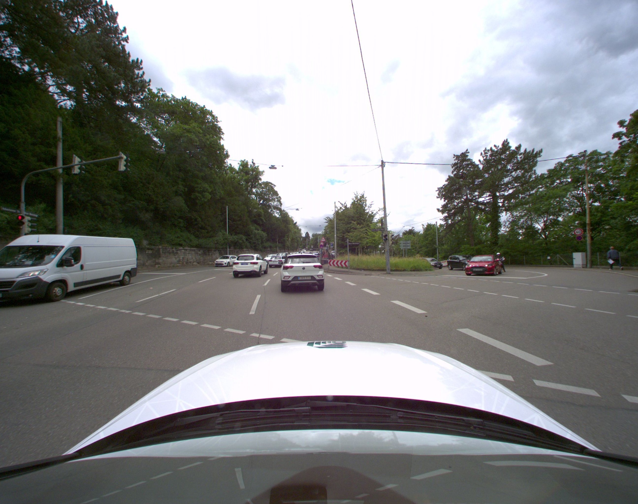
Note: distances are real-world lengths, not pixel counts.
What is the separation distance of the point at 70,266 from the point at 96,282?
5.22ft

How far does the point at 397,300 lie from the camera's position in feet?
24.1

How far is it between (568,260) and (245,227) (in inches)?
1726

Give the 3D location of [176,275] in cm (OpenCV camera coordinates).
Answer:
(-1077, 184, 1745)

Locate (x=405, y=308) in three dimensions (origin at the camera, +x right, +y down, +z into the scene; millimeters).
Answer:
(2155, 1521, 6298)

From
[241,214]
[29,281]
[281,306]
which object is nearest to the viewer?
[281,306]

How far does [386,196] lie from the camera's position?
19.0m

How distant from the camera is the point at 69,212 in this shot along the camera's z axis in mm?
17313

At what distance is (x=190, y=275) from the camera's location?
59.5 ft

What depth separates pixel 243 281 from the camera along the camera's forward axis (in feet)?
46.3

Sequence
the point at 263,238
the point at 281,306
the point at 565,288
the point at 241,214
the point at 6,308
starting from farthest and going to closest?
the point at 263,238, the point at 241,214, the point at 565,288, the point at 6,308, the point at 281,306

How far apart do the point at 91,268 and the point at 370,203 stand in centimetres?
3633

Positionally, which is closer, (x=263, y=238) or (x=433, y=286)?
(x=433, y=286)

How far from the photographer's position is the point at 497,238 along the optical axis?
3291 centimetres

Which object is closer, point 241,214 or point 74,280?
point 74,280

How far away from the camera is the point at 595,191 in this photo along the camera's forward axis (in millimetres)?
23246

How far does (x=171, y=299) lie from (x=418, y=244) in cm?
6659

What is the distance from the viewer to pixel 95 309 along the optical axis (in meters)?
7.01

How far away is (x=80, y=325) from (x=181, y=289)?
19.5 feet

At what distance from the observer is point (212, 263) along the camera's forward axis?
33411 millimetres

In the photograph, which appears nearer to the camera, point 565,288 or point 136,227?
point 565,288

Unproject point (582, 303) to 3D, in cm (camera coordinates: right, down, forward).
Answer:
(711, 144, 656)

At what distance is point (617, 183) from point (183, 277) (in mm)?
37771
